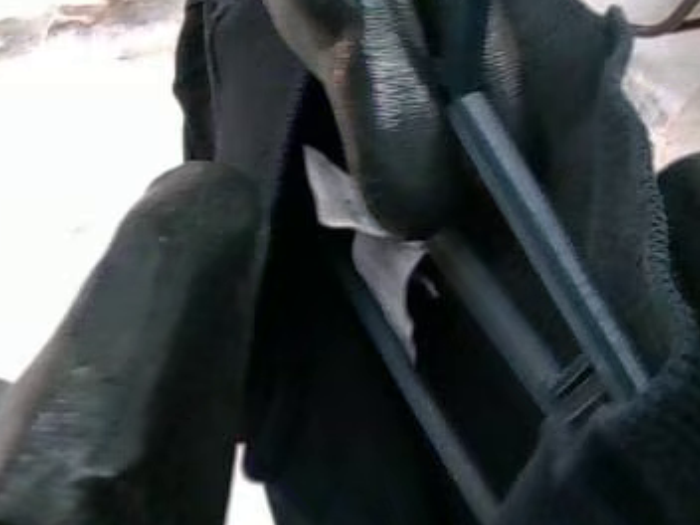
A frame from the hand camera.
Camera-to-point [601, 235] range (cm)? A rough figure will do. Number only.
9
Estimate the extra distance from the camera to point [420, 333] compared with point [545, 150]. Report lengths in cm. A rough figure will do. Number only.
3
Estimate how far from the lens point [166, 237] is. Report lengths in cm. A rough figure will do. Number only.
7
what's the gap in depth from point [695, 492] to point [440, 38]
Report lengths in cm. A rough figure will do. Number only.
4
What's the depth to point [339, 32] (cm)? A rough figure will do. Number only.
11
